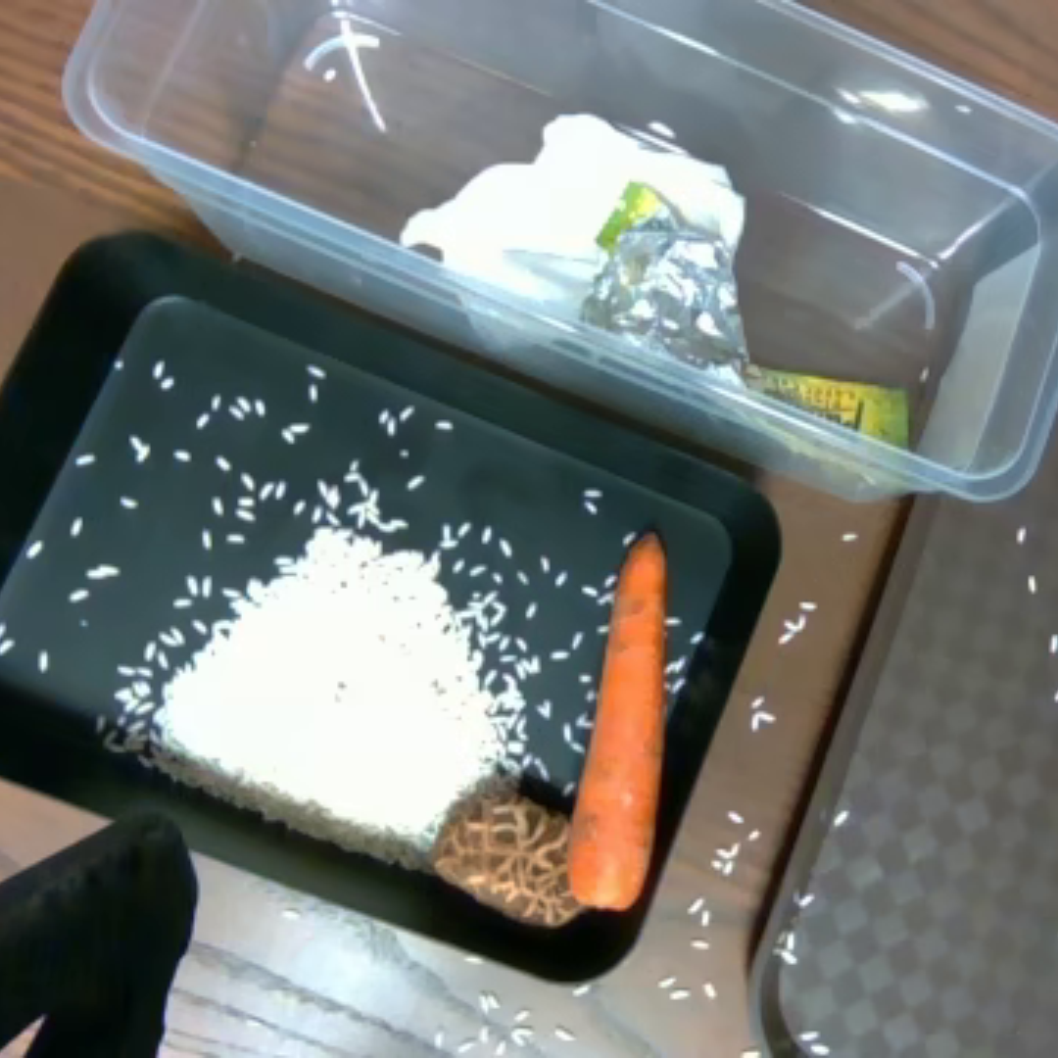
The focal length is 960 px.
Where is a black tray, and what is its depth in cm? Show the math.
Location: (151, 307)
Opposite edges: (226, 859), (422, 342)
Size in the image = √((422 − 226)² + (859 − 342)²) = 553 px
Actual size ≈ 20.1 cm
Depth = focal length × actual size / size in the image = 960 × 20.1 / 553 = 34.9 cm
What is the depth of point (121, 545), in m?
0.353
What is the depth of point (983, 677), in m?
0.391
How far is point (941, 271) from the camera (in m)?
0.406
